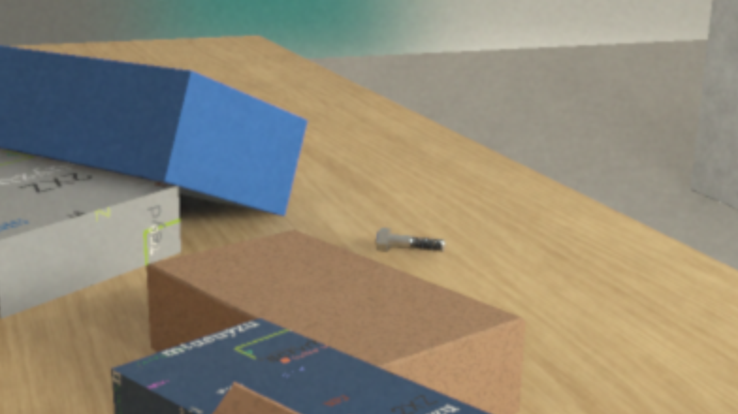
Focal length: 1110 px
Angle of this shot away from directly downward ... 74°
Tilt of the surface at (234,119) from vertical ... 0°
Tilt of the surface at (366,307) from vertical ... 90°
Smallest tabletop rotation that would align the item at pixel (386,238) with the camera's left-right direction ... 15°
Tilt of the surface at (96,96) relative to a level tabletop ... 67°
